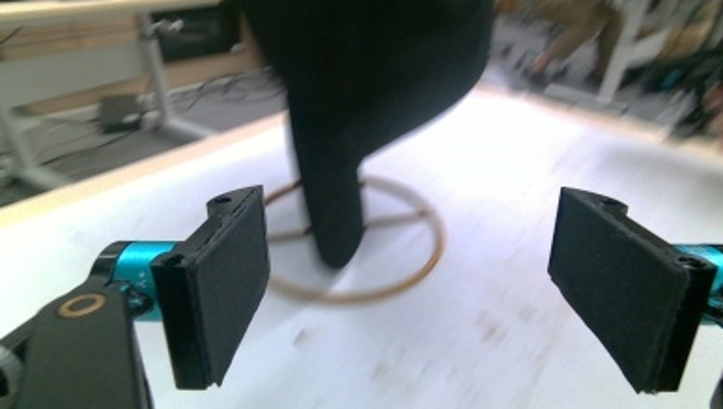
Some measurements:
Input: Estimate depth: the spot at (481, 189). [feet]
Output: approximately 1.3 ft
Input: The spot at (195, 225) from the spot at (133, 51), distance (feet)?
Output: approximately 6.0 ft
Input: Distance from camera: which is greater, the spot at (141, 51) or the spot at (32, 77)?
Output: the spot at (141, 51)
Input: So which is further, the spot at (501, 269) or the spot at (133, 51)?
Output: the spot at (133, 51)
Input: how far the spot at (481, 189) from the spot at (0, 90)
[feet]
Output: approximately 5.7 ft
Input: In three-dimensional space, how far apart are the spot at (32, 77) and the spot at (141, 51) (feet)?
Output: approximately 1.4 ft
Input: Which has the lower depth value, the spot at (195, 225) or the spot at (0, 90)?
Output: the spot at (195, 225)
